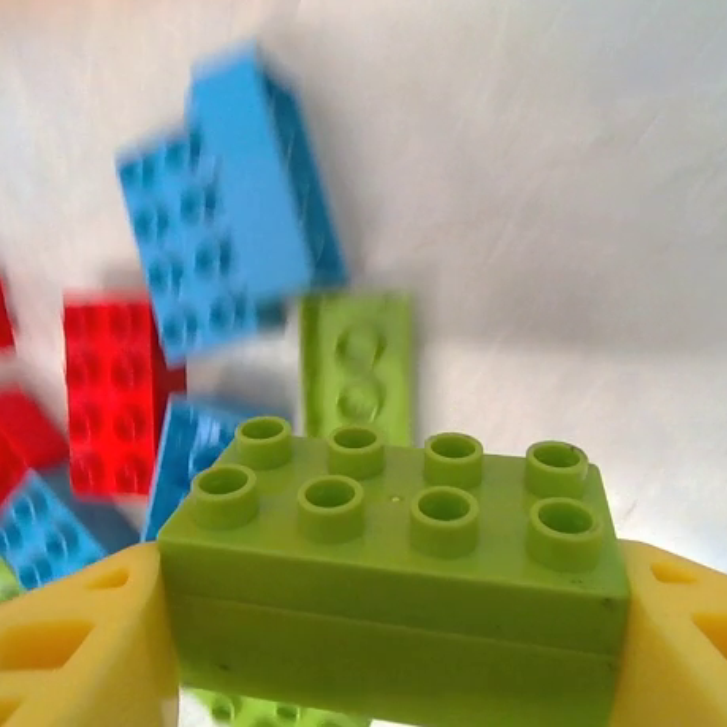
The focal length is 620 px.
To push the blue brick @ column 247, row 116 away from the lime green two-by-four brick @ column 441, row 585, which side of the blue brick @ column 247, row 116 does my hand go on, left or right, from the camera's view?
Right
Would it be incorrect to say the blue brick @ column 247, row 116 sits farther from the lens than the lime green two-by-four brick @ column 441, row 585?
No
